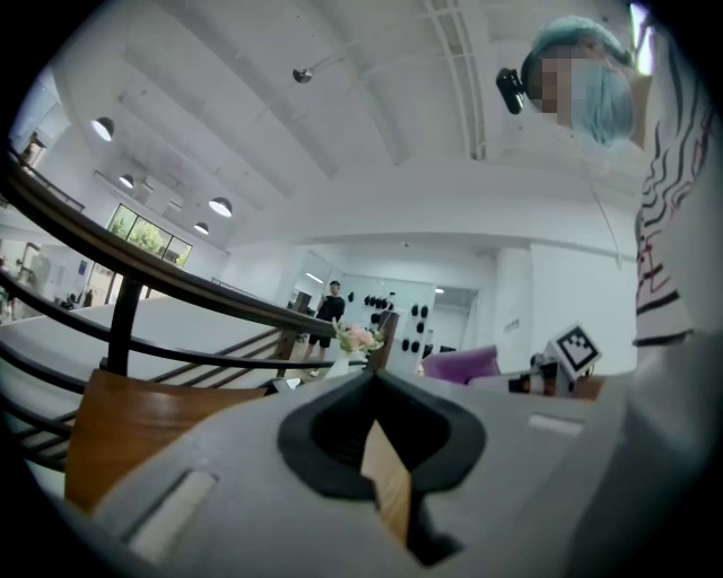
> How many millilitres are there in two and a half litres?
There are 2,500 millilitres in two and a half litres.
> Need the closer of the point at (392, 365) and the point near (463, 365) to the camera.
the point near (463, 365)
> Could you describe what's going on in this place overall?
This is a bright indoor space with white walls, a high white ceiling with beams, and hanging lamps. A dark gripper is over a pale surface beside a brown chair and a railing, with flowers beyond it. A person in a face mask is close by on the right, and someone in dark clothes stands in the background.
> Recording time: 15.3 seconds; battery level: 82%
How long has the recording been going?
15.3 seconds
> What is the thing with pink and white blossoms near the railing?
A bunch of flowers
